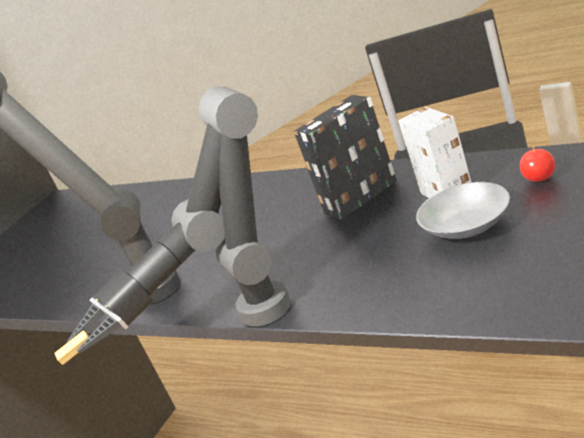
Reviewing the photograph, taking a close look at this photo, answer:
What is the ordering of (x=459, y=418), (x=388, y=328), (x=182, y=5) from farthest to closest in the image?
(x=182, y=5), (x=459, y=418), (x=388, y=328)

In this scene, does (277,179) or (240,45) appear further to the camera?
(240,45)

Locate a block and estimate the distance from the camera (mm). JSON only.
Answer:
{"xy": [71, 348], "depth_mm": 1280}

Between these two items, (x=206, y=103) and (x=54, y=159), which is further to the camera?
(x=54, y=159)

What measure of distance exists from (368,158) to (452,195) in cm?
20.8

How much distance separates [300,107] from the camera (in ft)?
15.797

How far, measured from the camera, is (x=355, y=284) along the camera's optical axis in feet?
4.623

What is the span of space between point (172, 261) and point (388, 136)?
2.915m

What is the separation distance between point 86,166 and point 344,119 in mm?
497

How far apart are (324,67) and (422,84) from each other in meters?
2.203

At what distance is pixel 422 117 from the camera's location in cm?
151.0

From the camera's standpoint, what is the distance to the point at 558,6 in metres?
4.912

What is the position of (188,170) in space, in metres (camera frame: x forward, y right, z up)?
(4.488, -0.572, 0.270)

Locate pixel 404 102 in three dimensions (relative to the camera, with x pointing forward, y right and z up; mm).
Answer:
(2749, 381, 394)

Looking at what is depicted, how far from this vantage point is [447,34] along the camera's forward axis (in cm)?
260.9

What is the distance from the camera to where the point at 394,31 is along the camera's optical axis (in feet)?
16.697

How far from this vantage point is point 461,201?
1497 mm

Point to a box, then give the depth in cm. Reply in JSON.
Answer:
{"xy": [346, 156], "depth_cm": 159.9}

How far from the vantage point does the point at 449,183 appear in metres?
1.510
